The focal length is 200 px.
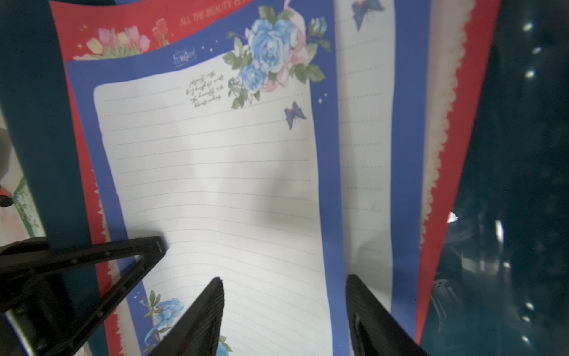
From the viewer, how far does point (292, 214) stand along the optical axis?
0.12 meters

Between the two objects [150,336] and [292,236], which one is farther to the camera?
[150,336]

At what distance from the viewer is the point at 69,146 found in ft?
0.40

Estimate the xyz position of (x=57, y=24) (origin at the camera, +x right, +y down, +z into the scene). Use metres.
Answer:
(-0.124, -0.077, 0.110)

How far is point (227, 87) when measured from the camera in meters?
0.10

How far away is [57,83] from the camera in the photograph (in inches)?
4.53

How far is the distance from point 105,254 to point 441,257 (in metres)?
0.19

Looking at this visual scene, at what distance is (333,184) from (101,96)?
0.477 feet

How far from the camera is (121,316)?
14.8 cm

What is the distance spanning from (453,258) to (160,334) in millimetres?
201

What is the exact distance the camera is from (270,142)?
0.11m

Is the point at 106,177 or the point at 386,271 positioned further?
the point at 106,177

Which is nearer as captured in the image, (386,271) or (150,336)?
(386,271)

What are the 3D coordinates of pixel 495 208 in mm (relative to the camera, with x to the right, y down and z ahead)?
(87, 13, 82)

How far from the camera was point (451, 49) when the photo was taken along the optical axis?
7.4cm

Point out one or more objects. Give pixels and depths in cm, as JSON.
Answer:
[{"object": "blue-bordered stationery paper", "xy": [215, 184], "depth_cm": 12.4}]

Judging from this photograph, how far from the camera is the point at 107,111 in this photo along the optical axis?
122mm

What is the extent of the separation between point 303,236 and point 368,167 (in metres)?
0.05
